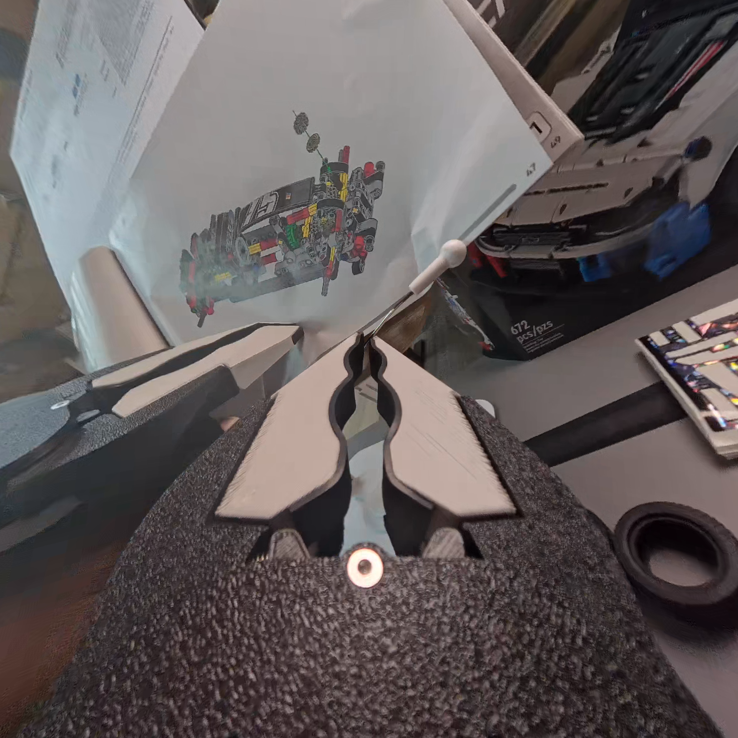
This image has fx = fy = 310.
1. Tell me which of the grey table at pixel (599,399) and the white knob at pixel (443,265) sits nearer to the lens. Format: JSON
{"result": "white knob"}
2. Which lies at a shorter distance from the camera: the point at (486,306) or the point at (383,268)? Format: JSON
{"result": "point at (383,268)"}
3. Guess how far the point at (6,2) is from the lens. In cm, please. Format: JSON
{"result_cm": 157.8}
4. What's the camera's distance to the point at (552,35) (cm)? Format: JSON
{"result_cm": 17.5}
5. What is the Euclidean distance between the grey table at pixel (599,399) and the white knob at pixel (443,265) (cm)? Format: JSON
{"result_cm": 18.1}
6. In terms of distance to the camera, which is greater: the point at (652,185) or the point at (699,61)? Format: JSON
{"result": "point at (652,185)"}
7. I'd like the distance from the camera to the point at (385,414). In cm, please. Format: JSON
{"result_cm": 10.6}
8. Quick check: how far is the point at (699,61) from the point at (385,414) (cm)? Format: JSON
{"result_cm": 25.9}
